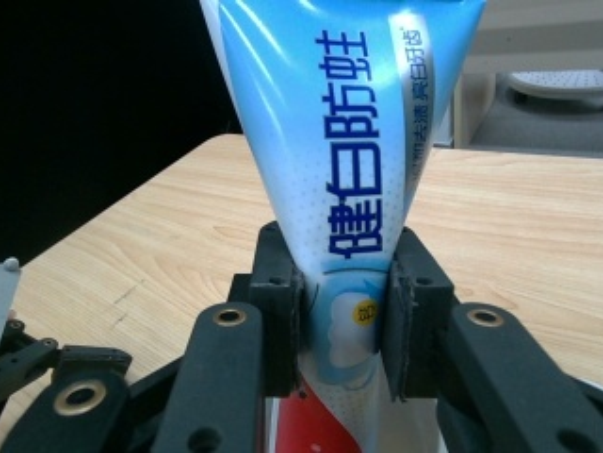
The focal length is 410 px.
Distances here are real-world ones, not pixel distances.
direct distance the point at (146, 333)–the point at (483, 114): 180 centimetres
3D dist the point at (293, 419) to the point at (53, 185): 143 centimetres
farther from camera (the point at (53, 185) vs the point at (483, 114)): the point at (483, 114)
camera-nearest of the point at (146, 333) and the point at (400, 29): the point at (400, 29)
the point at (306, 34) depth from viewpoint: 7 centimetres
